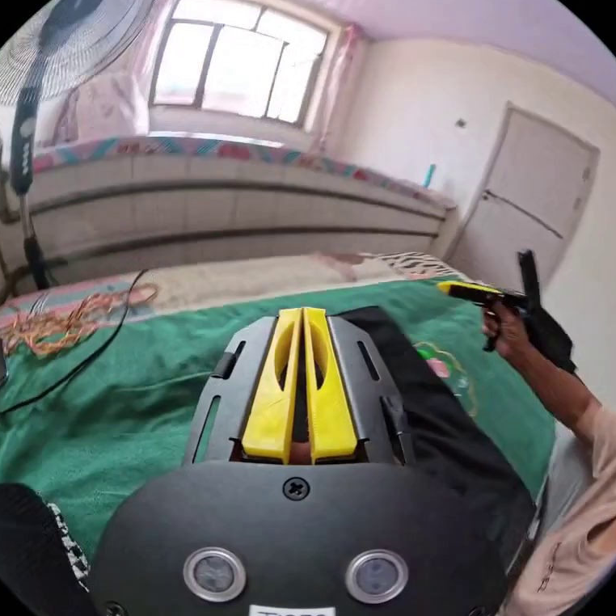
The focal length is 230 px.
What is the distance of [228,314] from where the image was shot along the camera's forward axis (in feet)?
1.760

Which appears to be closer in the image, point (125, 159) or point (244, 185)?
point (125, 159)

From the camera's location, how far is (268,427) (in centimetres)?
6.7

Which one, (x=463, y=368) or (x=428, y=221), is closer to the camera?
(x=463, y=368)

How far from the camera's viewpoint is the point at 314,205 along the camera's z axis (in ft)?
4.496

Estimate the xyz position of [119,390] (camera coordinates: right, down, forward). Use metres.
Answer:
(-0.349, 0.148, 0.315)

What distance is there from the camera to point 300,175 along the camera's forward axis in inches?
46.21

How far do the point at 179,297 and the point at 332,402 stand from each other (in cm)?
61.0

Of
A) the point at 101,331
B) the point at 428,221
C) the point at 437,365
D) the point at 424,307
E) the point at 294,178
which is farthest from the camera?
the point at 428,221

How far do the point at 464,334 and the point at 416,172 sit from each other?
2.686m

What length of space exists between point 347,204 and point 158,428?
5.278 ft

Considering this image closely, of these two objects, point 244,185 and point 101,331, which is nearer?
point 101,331

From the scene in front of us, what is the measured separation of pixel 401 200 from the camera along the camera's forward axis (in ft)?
5.823

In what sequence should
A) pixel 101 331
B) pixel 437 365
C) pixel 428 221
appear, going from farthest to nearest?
pixel 428 221, pixel 437 365, pixel 101 331

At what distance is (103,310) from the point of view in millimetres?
439

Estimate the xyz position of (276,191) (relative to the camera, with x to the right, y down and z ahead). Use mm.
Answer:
(-175, -650, 1166)

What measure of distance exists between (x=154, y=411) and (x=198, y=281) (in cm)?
41.5

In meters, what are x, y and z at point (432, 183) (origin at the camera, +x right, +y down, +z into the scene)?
(1.574, -1.581, 2.377)

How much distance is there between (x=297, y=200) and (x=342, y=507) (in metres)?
1.417

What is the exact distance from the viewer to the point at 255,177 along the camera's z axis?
1.051m

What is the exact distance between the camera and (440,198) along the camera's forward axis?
2103 millimetres

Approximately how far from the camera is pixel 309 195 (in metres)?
1.295

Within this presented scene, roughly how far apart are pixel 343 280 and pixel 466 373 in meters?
0.525
